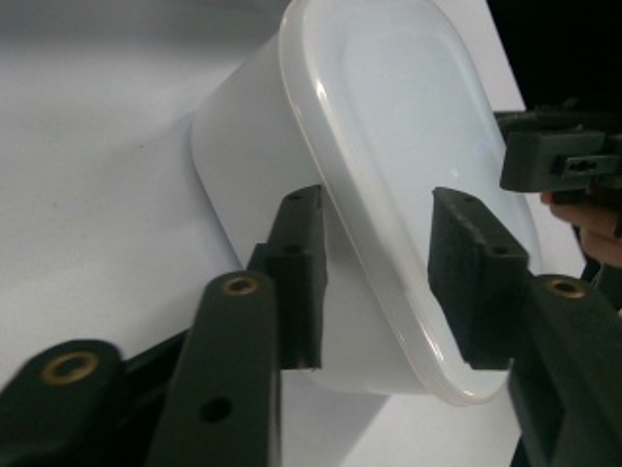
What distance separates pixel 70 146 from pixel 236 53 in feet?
0.258

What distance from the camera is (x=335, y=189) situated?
0.100 meters

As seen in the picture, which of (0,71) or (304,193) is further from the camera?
(0,71)

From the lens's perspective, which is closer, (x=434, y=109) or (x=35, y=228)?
(x=35, y=228)

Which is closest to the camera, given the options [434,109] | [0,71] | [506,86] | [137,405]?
[137,405]

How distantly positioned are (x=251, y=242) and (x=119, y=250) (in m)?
0.037

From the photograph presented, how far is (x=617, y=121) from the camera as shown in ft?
0.599

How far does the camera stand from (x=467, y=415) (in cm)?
22.8

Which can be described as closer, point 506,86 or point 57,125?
point 57,125

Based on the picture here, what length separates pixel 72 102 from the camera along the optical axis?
123 mm

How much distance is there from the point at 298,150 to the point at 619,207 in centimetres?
15.0

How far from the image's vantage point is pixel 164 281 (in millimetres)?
129

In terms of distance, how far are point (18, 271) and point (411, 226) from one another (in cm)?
9.4

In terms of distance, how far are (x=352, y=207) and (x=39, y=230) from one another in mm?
78

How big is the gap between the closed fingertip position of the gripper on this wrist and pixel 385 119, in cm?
2.8

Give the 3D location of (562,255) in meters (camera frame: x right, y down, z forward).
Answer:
(0.268, 0.024, 0.424)

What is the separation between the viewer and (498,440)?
24.3cm

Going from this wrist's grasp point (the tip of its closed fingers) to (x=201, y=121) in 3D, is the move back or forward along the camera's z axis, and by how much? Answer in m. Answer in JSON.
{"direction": "forward", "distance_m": 0.029}

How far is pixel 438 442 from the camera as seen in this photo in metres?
0.203

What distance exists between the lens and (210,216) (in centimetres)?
14.6

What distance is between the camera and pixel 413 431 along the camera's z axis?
0.630ft

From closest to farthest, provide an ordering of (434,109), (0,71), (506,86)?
(0,71) → (434,109) → (506,86)

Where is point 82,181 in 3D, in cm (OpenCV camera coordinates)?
(-6.2, -1.4, 12.0)

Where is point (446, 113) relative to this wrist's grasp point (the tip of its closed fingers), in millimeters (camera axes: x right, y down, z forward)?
(32, -37, 35)

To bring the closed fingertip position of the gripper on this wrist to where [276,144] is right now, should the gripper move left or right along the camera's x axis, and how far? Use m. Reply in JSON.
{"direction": "left", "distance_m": 0.023}

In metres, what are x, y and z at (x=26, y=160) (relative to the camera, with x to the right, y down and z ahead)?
(-0.071, -0.018, 0.112)

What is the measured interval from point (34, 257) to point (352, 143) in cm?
8.2
